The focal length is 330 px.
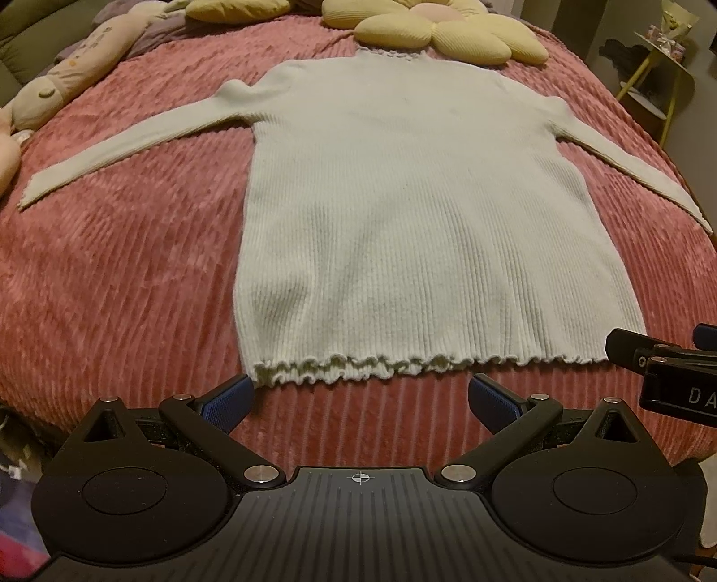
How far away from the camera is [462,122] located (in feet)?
1.214

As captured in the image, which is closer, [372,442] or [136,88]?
[372,442]

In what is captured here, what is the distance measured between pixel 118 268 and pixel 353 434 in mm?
264

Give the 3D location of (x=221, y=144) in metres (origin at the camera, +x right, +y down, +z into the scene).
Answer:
(-0.165, -0.181, 0.348)

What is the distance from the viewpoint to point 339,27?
585 millimetres

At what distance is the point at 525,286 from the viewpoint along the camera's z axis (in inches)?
10.06

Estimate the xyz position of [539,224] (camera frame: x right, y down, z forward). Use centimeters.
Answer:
(17.6, -6.9, 28.8)

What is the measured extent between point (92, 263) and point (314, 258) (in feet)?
0.779

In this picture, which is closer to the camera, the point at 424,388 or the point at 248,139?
the point at 424,388

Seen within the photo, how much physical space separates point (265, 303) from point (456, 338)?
0.453 ft

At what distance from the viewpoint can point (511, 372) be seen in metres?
0.231

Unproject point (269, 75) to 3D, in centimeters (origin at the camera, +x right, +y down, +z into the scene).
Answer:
(-14.1, -34.6, 43.1)

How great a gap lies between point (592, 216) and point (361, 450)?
1.087 ft

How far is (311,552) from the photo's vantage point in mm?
41

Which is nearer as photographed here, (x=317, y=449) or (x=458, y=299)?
(x=317, y=449)

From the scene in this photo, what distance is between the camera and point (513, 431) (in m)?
0.075

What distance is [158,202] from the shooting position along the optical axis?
29.8cm

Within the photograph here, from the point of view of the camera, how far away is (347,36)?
56.2 cm

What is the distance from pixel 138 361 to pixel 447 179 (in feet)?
1.076

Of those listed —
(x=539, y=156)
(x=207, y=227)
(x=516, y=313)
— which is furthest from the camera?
(x=539, y=156)

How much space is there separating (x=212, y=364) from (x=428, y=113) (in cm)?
37.6

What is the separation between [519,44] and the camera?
49.6 cm

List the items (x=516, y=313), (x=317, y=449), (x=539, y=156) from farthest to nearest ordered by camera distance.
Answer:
1. (x=539, y=156)
2. (x=516, y=313)
3. (x=317, y=449)
